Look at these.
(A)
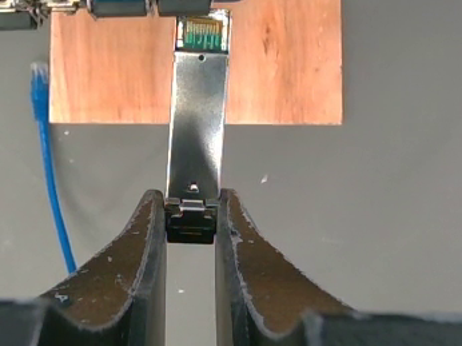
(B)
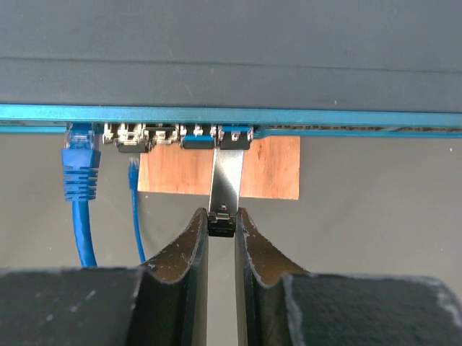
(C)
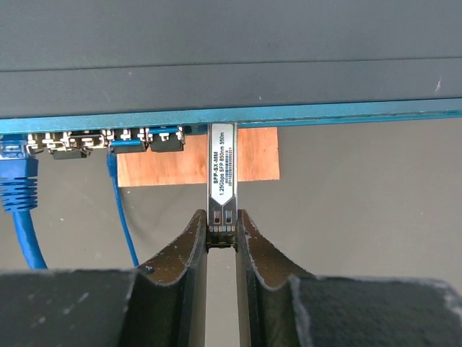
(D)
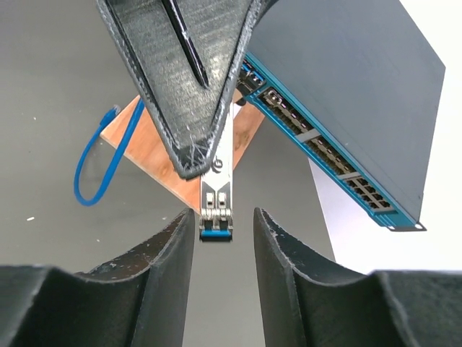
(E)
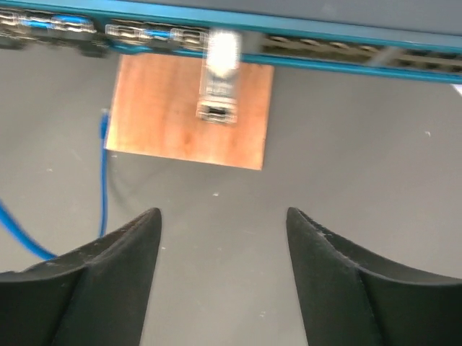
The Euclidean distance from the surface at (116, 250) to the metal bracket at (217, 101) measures 7 cm.
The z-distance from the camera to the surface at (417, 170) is 43 cm.
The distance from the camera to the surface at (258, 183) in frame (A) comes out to 41 cm.
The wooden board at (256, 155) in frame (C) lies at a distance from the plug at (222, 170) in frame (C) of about 28 cm.
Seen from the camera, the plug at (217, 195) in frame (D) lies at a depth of 12 cm.
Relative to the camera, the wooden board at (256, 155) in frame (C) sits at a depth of 40 cm.
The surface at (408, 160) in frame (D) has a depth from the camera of 33 cm.
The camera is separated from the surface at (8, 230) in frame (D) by 36 cm.
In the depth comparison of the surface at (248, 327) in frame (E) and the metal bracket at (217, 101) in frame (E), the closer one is the metal bracket at (217, 101) in frame (E).
